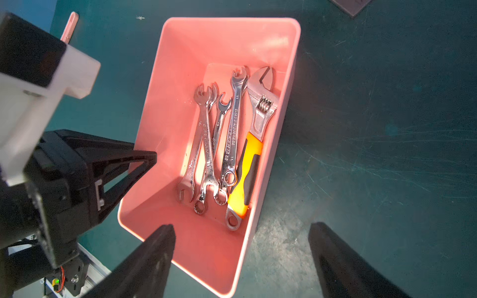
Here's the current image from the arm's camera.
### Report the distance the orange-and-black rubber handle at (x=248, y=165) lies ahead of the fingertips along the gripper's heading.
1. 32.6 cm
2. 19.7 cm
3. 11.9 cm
3

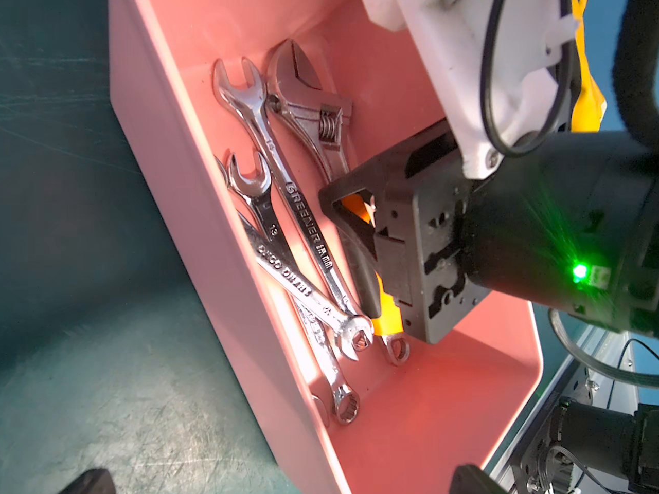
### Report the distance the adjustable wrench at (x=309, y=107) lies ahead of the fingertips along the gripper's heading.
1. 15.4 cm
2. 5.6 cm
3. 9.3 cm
1

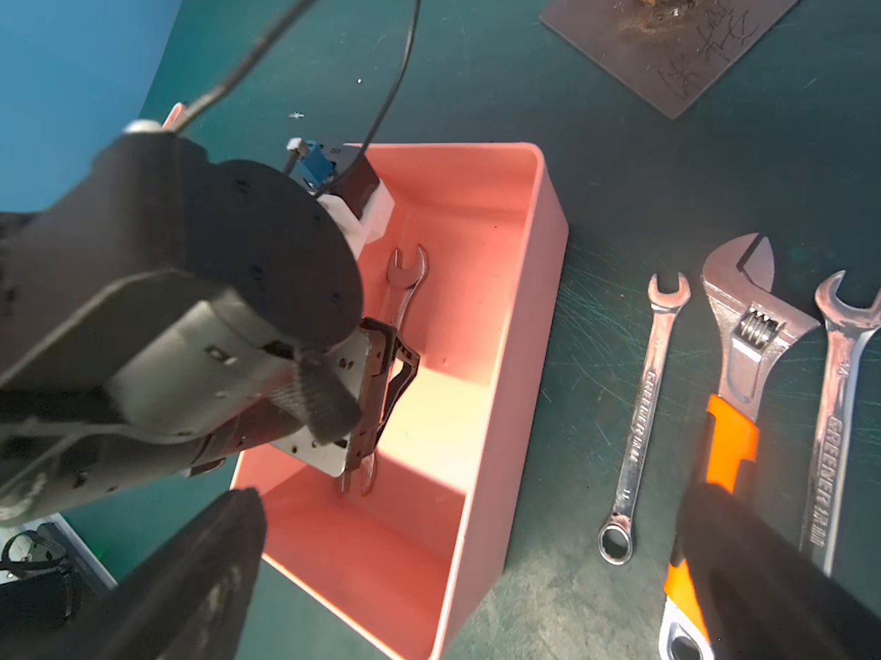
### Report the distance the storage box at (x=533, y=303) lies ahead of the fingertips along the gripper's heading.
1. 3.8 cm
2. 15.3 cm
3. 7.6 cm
2

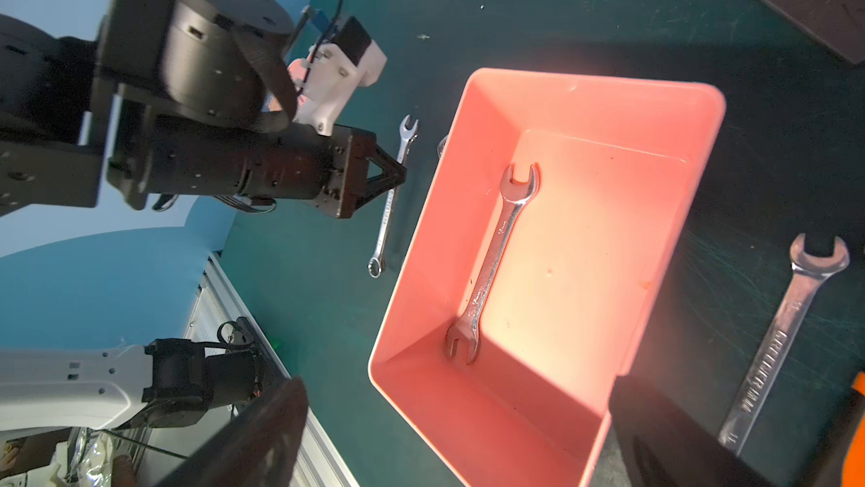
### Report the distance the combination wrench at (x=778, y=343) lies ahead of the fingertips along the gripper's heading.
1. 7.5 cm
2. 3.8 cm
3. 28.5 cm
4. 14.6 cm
1

